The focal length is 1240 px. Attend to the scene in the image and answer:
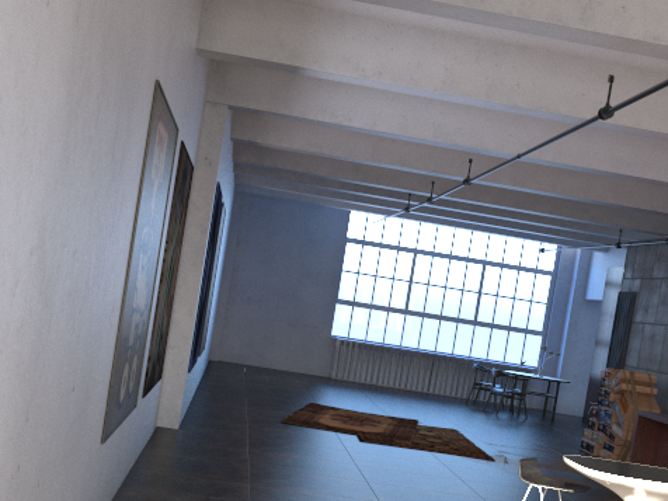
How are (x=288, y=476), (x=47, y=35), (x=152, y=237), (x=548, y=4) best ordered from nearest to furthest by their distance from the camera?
(x=47, y=35), (x=548, y=4), (x=152, y=237), (x=288, y=476)

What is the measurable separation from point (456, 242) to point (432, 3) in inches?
759

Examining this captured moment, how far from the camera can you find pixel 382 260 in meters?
26.6

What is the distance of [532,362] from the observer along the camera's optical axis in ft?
87.9

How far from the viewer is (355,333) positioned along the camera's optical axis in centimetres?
2653

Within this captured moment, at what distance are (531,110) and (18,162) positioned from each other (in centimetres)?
758

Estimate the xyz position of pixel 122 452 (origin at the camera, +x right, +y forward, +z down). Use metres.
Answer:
(-1.52, 8.95, 1.46)

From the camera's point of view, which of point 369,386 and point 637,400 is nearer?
point 637,400

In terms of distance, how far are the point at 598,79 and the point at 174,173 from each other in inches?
143

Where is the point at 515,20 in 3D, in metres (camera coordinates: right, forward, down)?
(1.11, 7.68, -1.40)

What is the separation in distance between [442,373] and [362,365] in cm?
173

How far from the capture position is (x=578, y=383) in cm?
2633

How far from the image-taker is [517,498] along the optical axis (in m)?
11.8

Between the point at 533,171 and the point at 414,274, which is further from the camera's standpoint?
the point at 414,274

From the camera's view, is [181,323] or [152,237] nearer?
[152,237]

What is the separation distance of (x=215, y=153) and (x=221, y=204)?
8.60 feet

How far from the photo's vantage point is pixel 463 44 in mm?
10517

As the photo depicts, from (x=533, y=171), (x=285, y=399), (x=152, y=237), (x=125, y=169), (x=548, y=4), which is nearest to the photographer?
(x=125, y=169)

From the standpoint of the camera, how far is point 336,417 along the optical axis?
17.0 metres

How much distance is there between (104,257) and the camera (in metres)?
5.98

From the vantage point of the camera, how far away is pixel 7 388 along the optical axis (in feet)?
12.7

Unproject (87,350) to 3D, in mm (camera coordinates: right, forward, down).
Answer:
(-1151, 5846, 469)

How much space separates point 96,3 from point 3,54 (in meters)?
1.46
